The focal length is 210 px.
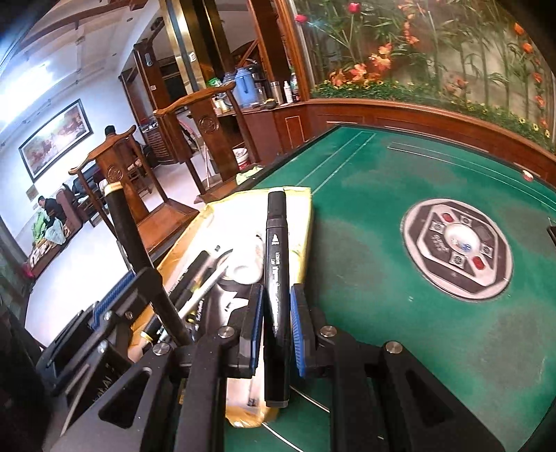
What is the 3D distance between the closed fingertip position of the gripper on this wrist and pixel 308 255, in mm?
142

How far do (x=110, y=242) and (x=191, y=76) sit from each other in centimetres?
213.2

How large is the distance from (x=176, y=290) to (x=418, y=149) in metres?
0.584

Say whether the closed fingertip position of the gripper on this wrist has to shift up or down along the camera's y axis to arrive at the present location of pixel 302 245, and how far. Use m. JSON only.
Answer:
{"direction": "up", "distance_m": 0.025}

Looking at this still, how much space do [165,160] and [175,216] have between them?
3367 millimetres

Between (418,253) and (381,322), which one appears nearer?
(381,322)

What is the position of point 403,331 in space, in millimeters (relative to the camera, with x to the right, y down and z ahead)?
(123, 95, 166)

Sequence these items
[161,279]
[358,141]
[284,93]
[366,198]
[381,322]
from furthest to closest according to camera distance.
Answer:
[284,93], [358,141], [366,198], [381,322], [161,279]

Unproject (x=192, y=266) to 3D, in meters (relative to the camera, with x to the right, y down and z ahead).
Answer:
(-0.108, 0.042, 0.255)

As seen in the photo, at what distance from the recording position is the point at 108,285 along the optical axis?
4.867 ft

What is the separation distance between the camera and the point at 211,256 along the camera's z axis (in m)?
0.280

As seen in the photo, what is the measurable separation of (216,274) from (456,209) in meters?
0.374

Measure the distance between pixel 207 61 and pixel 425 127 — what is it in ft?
6.412

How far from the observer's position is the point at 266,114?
1.364m

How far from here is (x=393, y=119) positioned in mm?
977

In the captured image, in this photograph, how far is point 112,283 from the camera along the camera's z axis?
4.876 ft

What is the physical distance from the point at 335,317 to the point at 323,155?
1.287 ft

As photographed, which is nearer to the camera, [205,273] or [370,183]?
[205,273]

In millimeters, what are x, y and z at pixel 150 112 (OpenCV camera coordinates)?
(-2634, -2537, 3342)

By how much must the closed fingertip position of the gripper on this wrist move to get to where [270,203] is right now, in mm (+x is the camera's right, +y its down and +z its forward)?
(-6, -58, 22)

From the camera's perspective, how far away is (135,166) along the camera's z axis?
247.3 centimetres

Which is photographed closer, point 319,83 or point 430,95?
point 430,95

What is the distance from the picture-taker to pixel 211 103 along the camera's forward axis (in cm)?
91.2

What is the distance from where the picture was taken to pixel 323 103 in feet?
3.928

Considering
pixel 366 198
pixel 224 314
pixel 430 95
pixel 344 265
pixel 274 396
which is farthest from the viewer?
pixel 430 95

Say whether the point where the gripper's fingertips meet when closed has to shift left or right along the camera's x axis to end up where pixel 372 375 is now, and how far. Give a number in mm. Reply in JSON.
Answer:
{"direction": "right", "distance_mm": 35}

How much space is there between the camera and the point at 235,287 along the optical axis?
23.5 cm
